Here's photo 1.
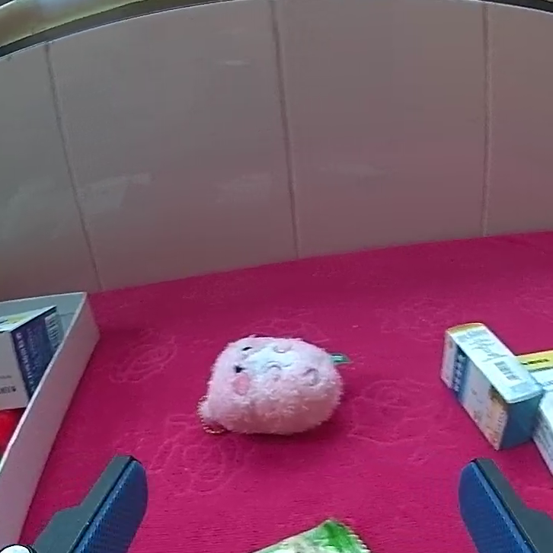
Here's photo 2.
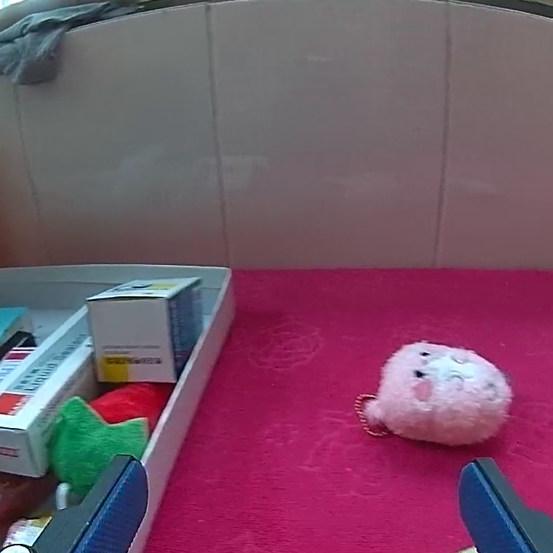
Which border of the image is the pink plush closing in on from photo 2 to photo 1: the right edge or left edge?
left edge
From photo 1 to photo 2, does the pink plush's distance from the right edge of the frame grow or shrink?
shrink
